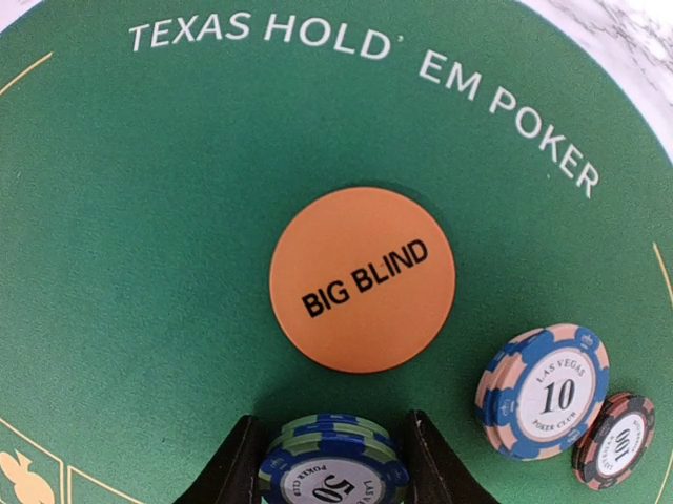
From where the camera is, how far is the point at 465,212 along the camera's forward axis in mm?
96

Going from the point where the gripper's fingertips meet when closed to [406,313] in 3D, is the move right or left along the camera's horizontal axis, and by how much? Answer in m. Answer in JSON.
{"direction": "right", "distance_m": 0.019}

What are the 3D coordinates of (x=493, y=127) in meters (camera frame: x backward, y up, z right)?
(-0.097, 0.037, 0.050)

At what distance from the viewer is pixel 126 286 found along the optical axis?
9.4 cm

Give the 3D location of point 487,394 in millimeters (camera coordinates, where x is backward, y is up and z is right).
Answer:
(-85, -38, 42)

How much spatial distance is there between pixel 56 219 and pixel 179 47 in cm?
6.7

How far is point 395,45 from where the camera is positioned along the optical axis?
0.317ft

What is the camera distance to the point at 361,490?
0.261ft

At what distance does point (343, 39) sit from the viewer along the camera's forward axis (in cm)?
9.6

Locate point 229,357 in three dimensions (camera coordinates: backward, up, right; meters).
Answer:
(-0.094, -0.030, -0.027)

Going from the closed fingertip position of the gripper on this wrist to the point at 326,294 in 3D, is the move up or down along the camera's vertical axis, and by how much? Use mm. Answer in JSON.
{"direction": "up", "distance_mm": 40}

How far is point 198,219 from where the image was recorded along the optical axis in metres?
0.10

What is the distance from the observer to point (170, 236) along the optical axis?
94 millimetres

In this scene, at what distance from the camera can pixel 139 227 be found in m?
0.09

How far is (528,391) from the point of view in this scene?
0.261 ft

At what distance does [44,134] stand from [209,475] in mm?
117

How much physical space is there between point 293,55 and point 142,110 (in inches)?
1.91

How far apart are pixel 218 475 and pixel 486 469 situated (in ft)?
0.28

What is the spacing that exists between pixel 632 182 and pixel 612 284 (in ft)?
0.13

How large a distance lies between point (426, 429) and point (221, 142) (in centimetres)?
9.3

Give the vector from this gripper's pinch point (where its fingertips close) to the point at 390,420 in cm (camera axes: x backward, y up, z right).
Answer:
(-0.1, 0.3, 1.7)

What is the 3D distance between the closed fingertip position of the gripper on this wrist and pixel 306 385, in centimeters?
1.6
